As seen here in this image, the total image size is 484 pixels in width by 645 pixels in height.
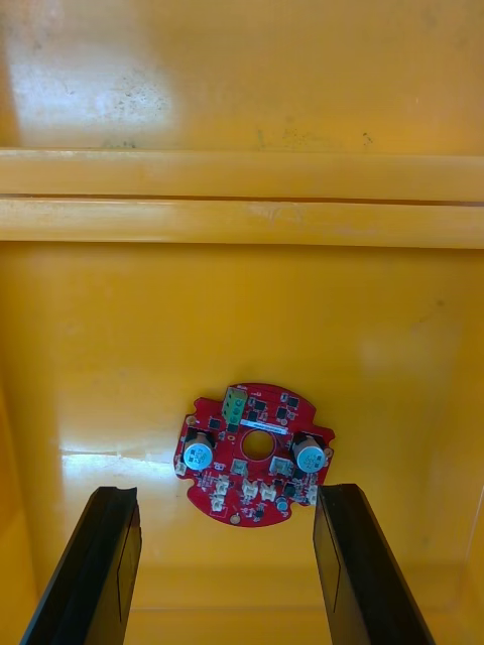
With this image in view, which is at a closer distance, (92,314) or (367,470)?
(92,314)

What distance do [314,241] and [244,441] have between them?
14.0cm

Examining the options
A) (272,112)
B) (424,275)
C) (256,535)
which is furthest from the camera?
(256,535)

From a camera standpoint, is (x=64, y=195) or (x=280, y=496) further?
(x=280, y=496)

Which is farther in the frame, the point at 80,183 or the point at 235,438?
the point at 235,438

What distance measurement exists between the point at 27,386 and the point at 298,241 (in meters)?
0.181

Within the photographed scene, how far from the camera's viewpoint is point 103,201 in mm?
138

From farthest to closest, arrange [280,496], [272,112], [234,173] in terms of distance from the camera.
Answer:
[280,496] > [272,112] > [234,173]

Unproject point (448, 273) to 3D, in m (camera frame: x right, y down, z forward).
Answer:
(0.116, -0.021, 0.212)

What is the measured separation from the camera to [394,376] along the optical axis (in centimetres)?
23.0

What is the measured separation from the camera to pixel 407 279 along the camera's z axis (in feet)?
0.699

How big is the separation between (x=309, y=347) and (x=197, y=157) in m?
0.127

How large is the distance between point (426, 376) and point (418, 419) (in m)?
0.029

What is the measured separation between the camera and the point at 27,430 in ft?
0.782

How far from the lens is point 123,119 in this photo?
0.616ft

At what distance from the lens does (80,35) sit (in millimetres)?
177

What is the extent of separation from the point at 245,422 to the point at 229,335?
2.10 inches

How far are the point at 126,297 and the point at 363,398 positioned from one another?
0.148 meters

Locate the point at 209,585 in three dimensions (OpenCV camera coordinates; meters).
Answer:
(-0.016, 0.192, 0.277)

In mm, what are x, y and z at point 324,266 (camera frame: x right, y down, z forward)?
(49, -25, 210)

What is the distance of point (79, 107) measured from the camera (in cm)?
18.6

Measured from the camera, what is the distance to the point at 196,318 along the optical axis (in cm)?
21.8

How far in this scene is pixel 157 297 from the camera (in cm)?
21.4
